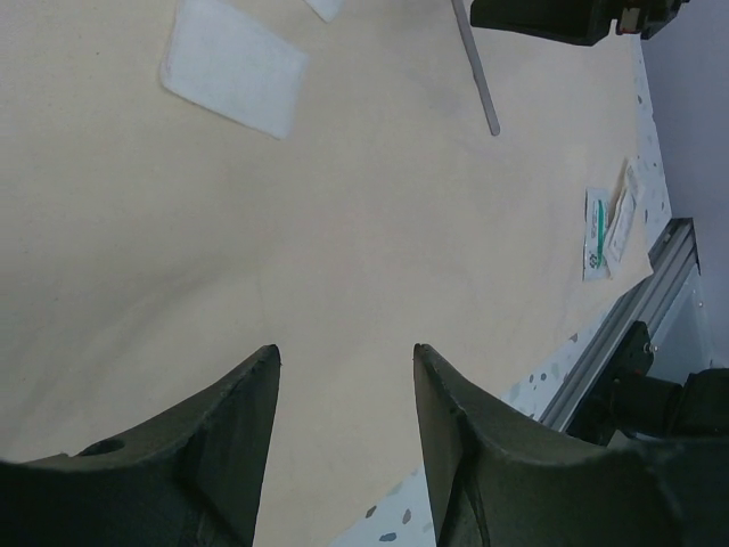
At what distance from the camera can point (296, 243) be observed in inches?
9.84

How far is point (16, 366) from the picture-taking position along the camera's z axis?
176mm

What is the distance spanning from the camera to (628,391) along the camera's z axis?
478mm

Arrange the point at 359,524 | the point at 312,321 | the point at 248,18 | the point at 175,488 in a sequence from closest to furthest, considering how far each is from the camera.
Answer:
the point at 175,488 < the point at 248,18 < the point at 312,321 < the point at 359,524

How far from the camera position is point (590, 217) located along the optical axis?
0.450 metres

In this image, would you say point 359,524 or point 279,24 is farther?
point 359,524

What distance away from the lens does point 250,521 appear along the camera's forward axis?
0.352 feet

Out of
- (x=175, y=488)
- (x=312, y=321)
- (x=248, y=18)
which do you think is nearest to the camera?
(x=175, y=488)

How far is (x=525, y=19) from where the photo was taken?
230 millimetres

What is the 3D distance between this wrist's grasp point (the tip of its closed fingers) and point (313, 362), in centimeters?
12.1

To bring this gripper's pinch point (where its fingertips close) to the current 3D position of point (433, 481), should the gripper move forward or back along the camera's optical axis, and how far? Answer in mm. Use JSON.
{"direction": "back", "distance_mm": 39}

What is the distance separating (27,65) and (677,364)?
2.527ft

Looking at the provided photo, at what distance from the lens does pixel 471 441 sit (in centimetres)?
7.4

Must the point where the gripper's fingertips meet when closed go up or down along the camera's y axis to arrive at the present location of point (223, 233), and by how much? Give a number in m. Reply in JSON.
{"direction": "up", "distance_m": 0.047}

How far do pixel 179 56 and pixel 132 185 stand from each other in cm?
6.4

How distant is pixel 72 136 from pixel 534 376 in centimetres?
39.6

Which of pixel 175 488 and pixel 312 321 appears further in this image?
pixel 312 321

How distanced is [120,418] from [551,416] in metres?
0.390

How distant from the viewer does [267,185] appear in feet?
0.773

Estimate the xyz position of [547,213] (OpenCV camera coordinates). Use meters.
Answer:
(0.160, -0.058, 0.403)

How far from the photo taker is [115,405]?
0.199m

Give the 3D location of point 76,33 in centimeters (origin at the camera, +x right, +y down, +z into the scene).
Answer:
(-12.0, -9.9, 17.9)

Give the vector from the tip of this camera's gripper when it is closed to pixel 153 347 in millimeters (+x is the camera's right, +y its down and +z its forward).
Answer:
(-95, 8, 59)

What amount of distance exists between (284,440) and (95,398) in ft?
0.335

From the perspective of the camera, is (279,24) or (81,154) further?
(279,24)

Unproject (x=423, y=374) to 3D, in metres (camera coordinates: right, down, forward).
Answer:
(0.014, 0.027, 0.123)

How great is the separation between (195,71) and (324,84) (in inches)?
2.84
